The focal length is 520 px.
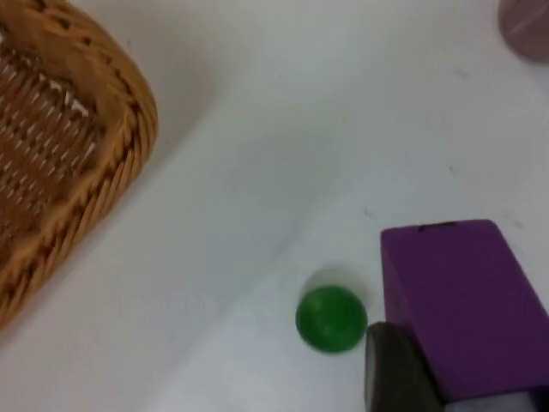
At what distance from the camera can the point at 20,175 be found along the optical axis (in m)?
0.34

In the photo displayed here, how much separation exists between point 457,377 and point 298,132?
0.876 feet

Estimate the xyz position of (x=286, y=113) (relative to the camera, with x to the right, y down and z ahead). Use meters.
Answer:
(0.008, -0.071, 0.348)

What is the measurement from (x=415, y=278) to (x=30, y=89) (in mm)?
310

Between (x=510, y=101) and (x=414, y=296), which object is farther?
(x=510, y=101)

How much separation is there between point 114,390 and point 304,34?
267mm

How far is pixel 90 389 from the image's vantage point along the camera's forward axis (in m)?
0.35

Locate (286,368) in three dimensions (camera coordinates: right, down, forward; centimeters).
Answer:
(0.9, 9.8, 34.7)

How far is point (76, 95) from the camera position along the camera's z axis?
1.087 feet

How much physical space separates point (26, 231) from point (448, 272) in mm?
305

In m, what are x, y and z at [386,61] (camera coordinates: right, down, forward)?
(0.075, -0.106, 0.348)

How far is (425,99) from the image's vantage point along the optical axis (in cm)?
34.8

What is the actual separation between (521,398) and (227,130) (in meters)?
0.28

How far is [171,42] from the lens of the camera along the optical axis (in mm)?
349

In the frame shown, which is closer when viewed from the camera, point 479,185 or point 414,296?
point 414,296

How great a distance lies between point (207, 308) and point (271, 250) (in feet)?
0.19

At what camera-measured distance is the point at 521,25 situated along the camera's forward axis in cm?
34.1

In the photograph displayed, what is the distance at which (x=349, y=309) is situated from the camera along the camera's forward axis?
30.9 cm

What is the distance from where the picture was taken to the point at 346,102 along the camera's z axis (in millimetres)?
348

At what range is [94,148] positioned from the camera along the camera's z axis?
1.121 feet
